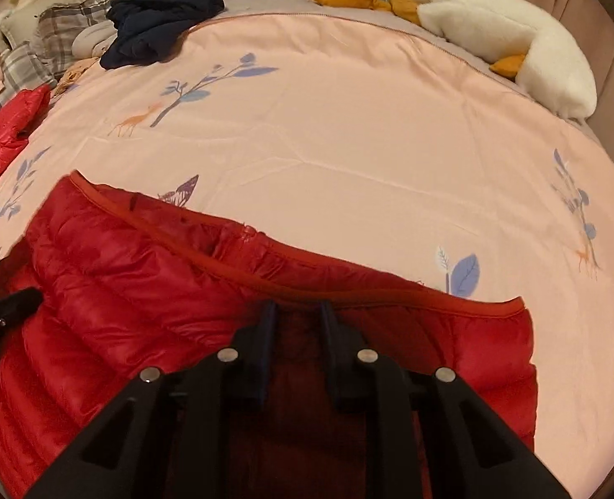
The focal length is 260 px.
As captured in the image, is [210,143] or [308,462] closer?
[308,462]

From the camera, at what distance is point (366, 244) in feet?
0.588

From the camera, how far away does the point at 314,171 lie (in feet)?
0.692

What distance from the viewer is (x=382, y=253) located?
176mm

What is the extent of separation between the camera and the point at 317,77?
0.990ft

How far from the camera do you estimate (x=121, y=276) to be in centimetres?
11.7

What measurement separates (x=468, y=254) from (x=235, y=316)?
0.582 feet

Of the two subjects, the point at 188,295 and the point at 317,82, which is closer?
the point at 188,295

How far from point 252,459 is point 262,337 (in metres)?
0.052

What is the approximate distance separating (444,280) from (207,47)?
0.555 meters

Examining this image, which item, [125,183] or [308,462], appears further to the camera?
[125,183]

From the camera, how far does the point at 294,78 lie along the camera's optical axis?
0.299m

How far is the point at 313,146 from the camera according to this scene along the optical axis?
22.7 cm

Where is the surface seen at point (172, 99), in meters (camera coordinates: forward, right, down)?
(0.274, -0.184, -0.205)

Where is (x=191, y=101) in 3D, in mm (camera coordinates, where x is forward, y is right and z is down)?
(269, -148, -191)

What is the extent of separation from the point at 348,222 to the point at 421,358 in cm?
11.2

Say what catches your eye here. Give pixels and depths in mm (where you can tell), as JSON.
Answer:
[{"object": "crumpled navy garment", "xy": [164, 18]}, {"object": "jacket", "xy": [130, 311], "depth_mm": 110}, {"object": "white plush goose", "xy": [507, 39]}]

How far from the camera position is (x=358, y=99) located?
0.275 meters
